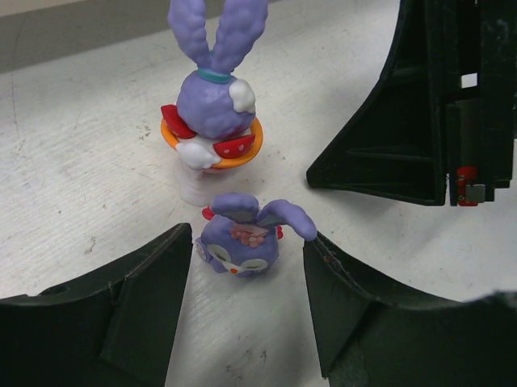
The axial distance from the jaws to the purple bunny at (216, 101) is 3.5cm.
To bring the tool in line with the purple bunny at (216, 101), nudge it left.
